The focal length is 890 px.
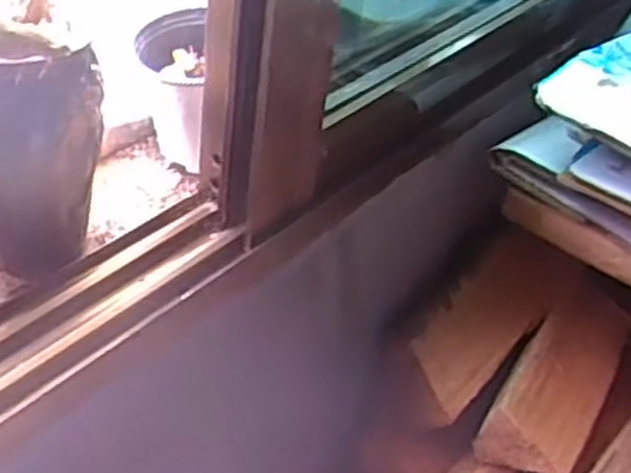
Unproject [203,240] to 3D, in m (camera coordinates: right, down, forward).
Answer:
(-0.065, 0.002, 0.520)

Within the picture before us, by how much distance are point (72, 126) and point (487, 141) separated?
1.153ft

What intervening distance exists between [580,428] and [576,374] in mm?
49

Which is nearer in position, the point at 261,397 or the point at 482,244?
the point at 261,397

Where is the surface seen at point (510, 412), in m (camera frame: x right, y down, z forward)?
(0.147, 0.133, 0.689)

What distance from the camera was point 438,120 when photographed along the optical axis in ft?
2.18

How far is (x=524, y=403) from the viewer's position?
695 mm

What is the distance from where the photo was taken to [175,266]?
505mm

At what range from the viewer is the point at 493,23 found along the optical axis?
684mm

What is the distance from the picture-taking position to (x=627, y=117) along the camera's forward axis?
0.63 m

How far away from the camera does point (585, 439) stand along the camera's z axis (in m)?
0.72

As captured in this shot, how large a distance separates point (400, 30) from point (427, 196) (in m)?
0.12

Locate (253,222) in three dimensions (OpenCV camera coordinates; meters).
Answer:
(-0.035, -0.008, 0.501)

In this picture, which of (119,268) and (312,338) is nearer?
(119,268)

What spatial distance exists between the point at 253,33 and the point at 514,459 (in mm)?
426

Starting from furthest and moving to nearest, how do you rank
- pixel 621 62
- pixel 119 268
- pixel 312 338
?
pixel 621 62 → pixel 312 338 → pixel 119 268

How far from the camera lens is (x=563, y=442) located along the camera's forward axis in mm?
702

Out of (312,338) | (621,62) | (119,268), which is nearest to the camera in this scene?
(119,268)

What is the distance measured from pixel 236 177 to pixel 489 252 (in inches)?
12.29

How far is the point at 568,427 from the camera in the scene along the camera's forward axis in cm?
71.4

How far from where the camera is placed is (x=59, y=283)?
487 millimetres

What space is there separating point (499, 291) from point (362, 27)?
10.36 inches

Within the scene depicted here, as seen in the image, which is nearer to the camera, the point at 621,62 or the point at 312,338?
the point at 312,338
